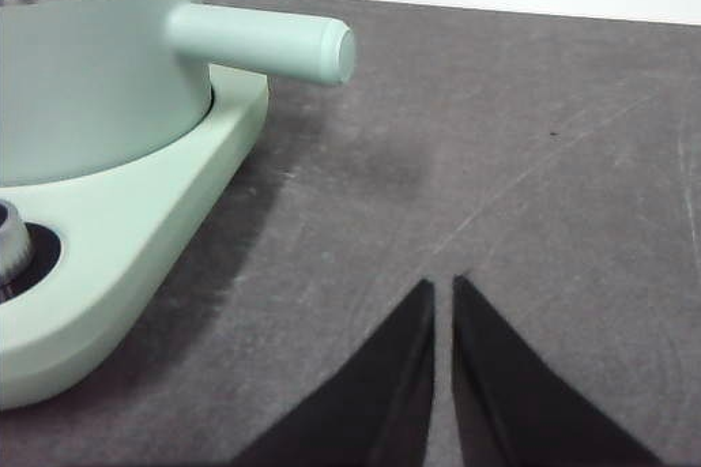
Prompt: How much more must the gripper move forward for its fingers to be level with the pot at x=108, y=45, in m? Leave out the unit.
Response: 0.159

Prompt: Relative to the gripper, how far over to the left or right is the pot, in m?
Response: 0.143 left

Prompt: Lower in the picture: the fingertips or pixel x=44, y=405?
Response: pixel x=44, y=405

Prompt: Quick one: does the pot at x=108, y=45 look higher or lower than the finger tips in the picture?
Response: higher

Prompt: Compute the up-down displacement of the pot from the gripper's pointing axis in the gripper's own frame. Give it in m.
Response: 0.019 up

